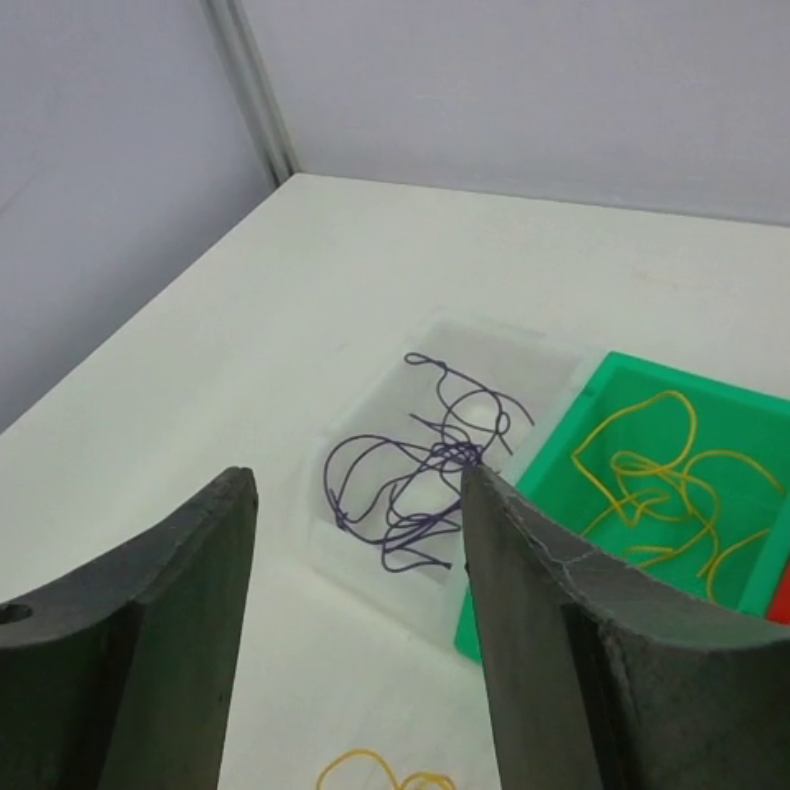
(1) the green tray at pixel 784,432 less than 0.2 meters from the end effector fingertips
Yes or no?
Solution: No.
